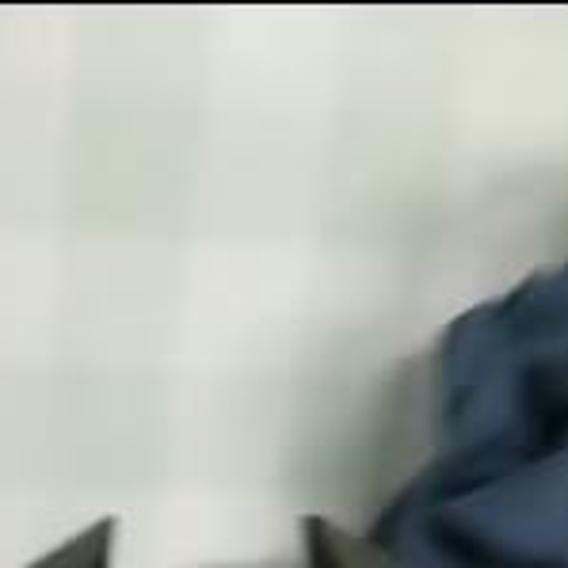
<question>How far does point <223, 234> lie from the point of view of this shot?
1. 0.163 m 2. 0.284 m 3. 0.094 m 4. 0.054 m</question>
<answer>2.</answer>
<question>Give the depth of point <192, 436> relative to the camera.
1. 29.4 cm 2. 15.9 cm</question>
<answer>1.</answer>
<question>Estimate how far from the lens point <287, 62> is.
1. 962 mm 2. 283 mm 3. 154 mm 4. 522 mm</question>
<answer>2.</answer>
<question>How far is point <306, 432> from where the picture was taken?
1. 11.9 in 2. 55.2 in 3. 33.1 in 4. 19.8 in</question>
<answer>1.</answer>
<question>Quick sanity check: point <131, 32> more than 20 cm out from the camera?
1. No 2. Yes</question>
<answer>2.</answer>
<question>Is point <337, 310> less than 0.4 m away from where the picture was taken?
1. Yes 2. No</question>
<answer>1.</answer>
